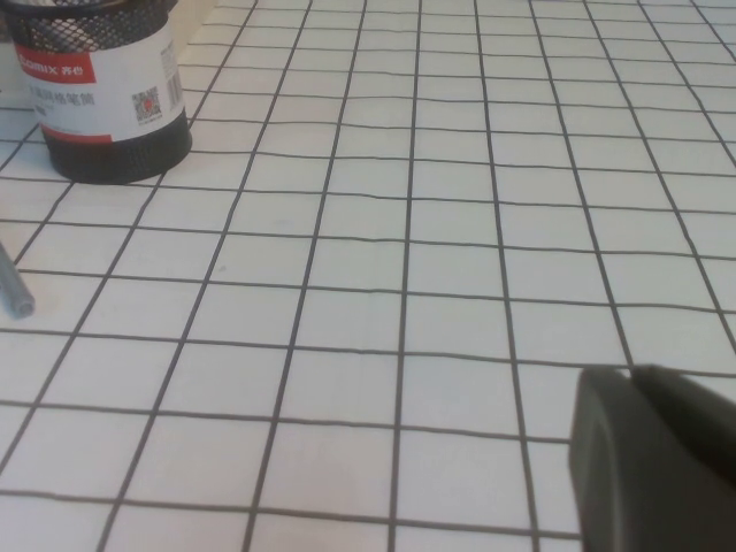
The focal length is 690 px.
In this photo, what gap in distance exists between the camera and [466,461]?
10.22 inches

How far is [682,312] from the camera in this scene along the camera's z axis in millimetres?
319

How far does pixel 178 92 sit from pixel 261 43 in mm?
176

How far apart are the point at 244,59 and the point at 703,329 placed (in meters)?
0.373

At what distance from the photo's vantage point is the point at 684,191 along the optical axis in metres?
0.392

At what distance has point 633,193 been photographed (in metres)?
0.391

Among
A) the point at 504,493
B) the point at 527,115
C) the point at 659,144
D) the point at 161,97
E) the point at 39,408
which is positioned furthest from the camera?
the point at 527,115

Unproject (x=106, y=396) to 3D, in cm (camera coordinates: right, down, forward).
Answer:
(-10.3, 4.6, 28.4)

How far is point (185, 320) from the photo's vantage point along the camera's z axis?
31.6 centimetres

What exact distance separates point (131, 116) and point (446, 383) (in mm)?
231

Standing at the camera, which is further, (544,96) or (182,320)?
(544,96)

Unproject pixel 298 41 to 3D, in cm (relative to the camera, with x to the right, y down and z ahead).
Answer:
(-4.8, -19.1, 54.9)

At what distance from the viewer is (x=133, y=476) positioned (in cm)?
25.6

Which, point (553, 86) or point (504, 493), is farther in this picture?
point (553, 86)

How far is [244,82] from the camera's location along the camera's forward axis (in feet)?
1.631

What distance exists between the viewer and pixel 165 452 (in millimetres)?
263

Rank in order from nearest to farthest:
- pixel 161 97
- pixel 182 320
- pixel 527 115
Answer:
pixel 182 320
pixel 161 97
pixel 527 115

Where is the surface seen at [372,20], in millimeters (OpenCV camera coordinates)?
(11, -220, 581)

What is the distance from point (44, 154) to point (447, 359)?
283 mm

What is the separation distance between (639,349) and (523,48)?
1.028 ft

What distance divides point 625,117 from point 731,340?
0.655ft

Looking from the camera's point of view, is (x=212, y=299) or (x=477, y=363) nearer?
(x=477, y=363)

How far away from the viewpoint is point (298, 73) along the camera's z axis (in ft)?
1.666
